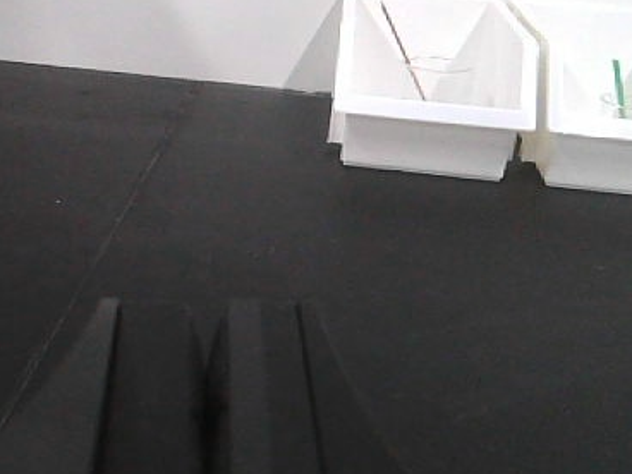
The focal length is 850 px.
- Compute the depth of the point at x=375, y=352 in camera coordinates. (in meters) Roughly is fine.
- around 0.47 m
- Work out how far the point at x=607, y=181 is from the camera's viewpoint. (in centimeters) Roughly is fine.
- around 72 cm
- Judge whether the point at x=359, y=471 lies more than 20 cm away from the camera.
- nope
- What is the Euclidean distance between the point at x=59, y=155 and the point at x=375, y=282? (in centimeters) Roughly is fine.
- around 29 cm
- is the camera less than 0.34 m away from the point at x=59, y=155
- nope
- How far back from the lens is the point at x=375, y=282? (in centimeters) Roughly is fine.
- around 54 cm
